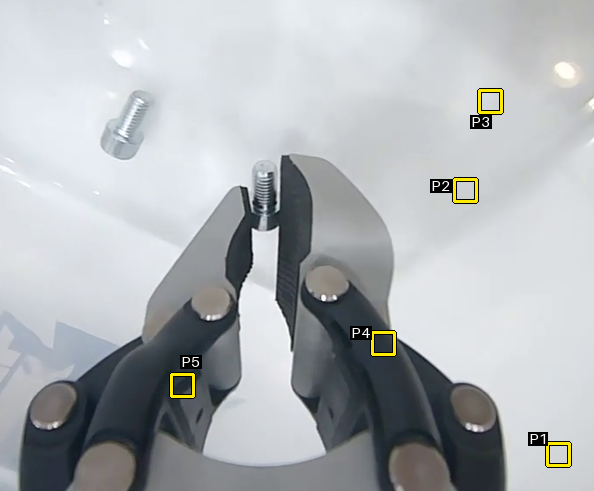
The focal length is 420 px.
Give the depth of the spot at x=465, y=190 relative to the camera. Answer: About 14.2 cm.
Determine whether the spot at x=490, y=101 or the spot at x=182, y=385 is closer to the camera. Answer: The spot at x=182, y=385.
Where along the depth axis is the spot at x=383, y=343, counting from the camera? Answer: About 8.0 cm.
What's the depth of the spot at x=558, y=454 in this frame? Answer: About 29.7 cm.
